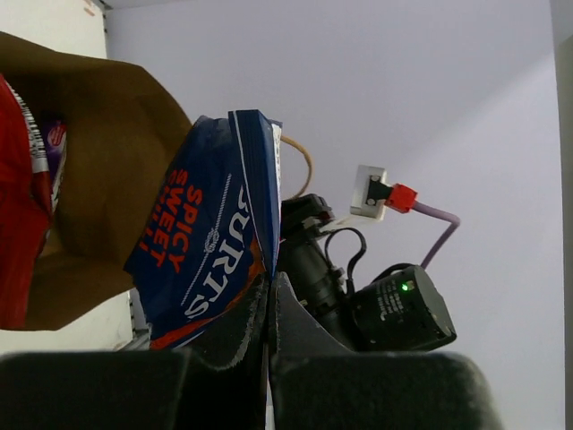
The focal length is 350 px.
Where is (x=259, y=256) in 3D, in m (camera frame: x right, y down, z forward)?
(-0.015, 0.017, 0.154)

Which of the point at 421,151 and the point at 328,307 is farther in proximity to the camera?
the point at 421,151

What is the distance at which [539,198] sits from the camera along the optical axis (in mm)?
726

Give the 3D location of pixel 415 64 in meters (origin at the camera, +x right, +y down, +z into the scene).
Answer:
(0.261, -0.322, 0.731)

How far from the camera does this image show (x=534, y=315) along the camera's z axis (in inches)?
29.33

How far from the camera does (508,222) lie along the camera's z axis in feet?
2.412

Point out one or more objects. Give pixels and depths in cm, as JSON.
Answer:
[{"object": "chip bag", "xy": [18, 206], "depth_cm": 22.5}]

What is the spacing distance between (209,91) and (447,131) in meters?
0.524

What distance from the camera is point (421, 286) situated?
25.4cm

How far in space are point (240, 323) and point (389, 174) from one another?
0.706 meters

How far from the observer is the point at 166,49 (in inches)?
30.50

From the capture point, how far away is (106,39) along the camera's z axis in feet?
2.556

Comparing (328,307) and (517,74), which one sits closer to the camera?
(328,307)

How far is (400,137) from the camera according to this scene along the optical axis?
743 millimetres

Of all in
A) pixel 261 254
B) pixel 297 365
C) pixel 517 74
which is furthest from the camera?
pixel 517 74

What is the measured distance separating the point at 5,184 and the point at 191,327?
0.529 ft

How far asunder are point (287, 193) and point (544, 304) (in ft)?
1.980

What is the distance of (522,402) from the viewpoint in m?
0.762
